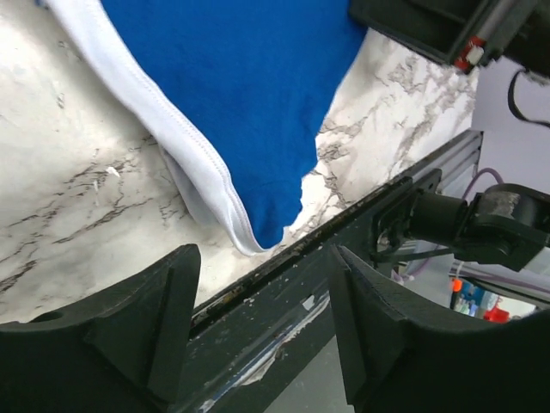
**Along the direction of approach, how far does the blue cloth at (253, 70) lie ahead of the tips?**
10.5 cm

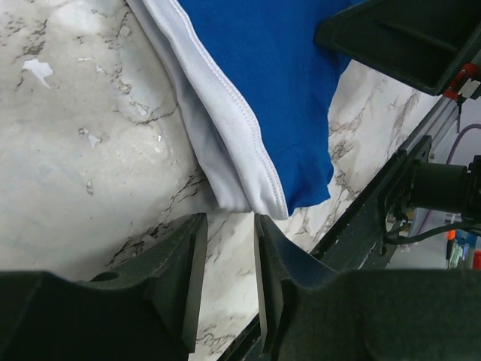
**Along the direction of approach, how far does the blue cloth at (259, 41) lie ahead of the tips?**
7.6 cm

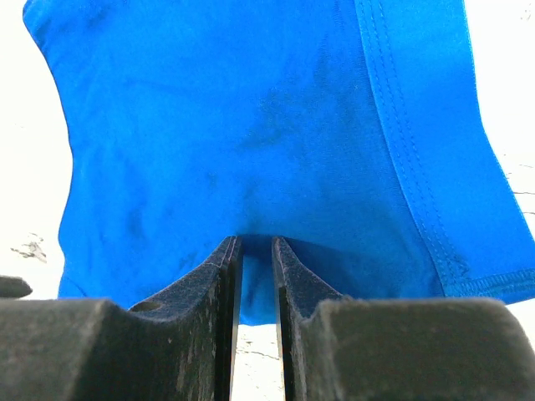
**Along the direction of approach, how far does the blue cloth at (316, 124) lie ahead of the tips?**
2.6 cm

